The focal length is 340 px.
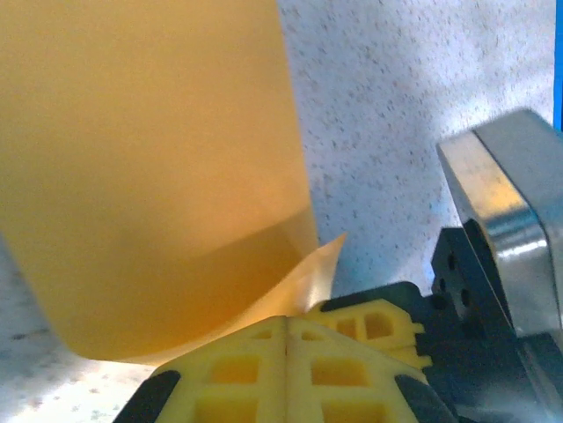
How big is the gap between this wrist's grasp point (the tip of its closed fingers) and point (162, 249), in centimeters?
4.7

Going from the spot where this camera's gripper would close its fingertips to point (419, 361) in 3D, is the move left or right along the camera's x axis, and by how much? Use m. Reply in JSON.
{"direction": "right", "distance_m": 0.042}

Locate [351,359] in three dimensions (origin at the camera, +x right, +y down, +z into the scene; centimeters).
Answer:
(1.4, 3.1, 7.0)

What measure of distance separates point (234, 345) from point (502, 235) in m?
0.059

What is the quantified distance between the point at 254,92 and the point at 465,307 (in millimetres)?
108

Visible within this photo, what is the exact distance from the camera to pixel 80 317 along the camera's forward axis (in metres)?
0.095

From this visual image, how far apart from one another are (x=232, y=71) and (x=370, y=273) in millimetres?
127

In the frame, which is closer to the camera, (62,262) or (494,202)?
(494,202)

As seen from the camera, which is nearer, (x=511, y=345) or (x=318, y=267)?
(x=511, y=345)

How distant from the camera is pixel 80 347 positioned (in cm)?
9.5

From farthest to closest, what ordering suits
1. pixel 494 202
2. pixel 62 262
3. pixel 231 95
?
pixel 231 95 > pixel 62 262 > pixel 494 202

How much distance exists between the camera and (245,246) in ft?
0.428

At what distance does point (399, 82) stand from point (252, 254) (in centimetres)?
13.2

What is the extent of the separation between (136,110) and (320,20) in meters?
0.092

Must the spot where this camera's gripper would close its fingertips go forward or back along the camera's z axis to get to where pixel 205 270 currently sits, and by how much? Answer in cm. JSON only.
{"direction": "forward", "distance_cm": 2.6}

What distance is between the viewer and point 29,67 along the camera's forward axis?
0.271 ft

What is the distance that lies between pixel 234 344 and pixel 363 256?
0.121 meters

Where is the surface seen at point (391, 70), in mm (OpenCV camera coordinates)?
(60, -76, 185)

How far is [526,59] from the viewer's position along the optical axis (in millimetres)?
341

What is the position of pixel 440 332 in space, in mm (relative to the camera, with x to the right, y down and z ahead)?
(52, 40, 112)

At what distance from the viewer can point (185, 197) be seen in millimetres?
112

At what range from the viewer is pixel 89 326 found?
9.6cm

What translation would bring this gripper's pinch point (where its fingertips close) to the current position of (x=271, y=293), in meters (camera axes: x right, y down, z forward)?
(-0.005, -0.001, 0.046)

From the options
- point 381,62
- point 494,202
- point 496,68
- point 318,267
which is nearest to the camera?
point 494,202

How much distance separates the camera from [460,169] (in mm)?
79

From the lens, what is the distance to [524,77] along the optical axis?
344 millimetres

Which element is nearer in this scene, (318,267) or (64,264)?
(64,264)
